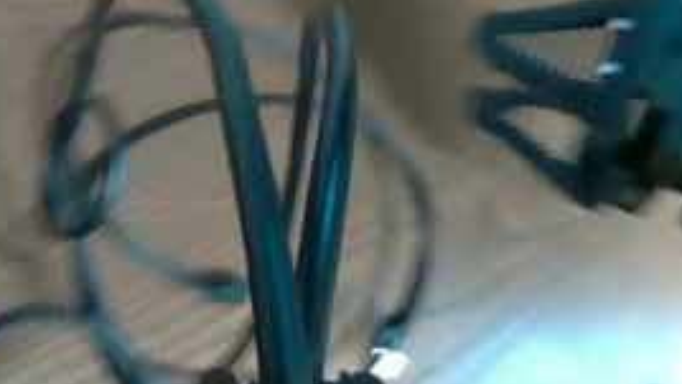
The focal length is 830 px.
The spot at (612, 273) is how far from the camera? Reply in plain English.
The depth of the spot at (612, 273) is 0.641 m.
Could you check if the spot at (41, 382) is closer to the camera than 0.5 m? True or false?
True
